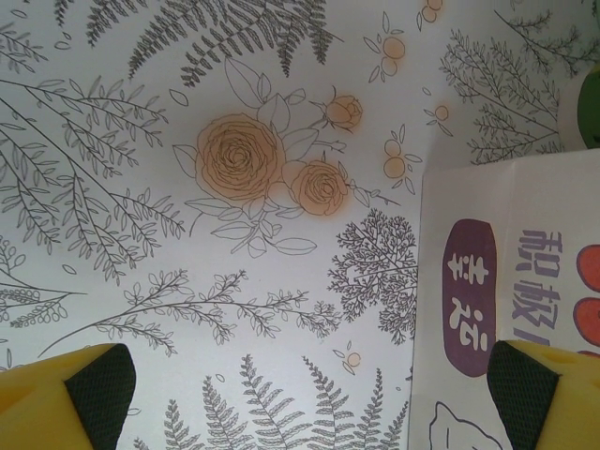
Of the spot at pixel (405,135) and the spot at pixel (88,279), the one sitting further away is the spot at pixel (405,135).
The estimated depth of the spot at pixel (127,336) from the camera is 155mm.
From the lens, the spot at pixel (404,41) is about 189mm away.
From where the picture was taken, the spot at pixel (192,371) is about 165mm away.
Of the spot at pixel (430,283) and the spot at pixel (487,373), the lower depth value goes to the spot at pixel (487,373).
